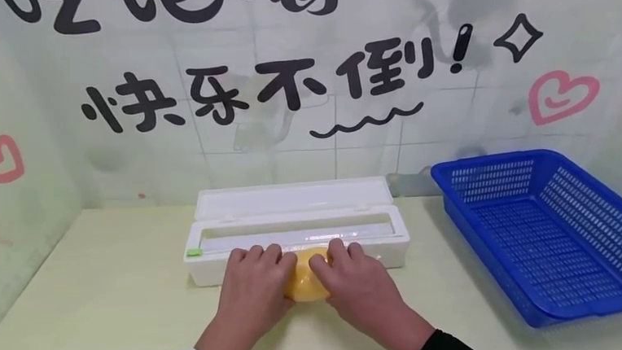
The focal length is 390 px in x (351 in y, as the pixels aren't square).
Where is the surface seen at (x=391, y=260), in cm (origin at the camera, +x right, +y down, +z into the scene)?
(13.2, 15.5, 63.4)

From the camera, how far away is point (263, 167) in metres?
0.735

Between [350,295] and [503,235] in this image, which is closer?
[350,295]

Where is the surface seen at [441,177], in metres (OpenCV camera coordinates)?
(0.234, 0.006, 0.686)

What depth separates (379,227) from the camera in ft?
2.074

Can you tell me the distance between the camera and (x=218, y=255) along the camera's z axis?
23.35 inches

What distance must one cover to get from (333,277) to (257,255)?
4.03 inches

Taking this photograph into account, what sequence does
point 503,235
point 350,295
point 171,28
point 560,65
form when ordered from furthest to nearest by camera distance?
point 503,235 → point 560,65 → point 171,28 → point 350,295

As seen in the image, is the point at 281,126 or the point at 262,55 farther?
the point at 281,126

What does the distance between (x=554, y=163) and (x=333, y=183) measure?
421mm

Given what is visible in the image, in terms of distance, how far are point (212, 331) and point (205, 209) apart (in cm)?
27.0

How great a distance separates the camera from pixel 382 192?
68.5 cm

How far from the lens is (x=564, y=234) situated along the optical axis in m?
0.672

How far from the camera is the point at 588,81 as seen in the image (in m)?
0.637

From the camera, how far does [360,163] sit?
741 mm

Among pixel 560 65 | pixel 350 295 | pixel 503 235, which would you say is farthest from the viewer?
pixel 503 235

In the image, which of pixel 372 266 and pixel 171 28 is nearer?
pixel 372 266

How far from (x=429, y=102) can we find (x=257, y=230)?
0.375m

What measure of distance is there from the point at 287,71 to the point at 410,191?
0.370m

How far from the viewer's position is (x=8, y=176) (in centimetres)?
61.3

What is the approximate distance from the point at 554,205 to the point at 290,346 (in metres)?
0.553

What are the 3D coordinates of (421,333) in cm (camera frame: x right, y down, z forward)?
(12.5, 19.8, 44.1)

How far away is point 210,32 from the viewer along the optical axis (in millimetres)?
565
